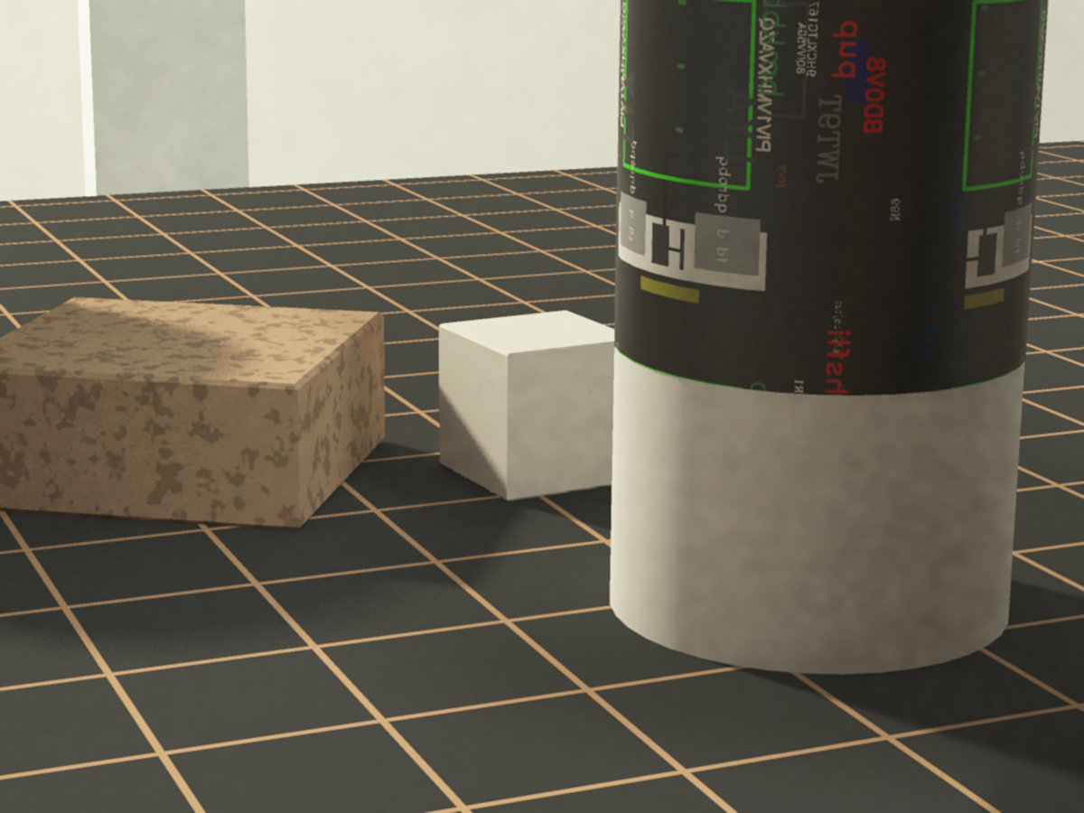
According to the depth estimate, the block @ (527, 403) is 398 millimetres from the camera.
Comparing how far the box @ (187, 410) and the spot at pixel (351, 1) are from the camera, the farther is the spot at pixel (351, 1).
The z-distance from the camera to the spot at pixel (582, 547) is 377 millimetres.
